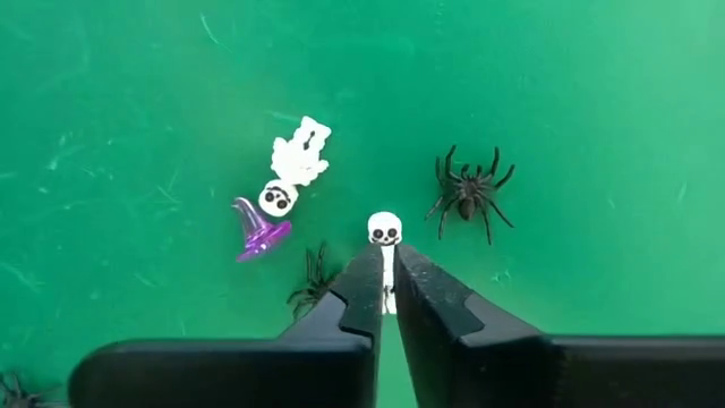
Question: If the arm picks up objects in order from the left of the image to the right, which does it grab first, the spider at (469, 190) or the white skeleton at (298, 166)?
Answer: the white skeleton

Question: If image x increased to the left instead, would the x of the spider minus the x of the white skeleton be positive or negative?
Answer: negative

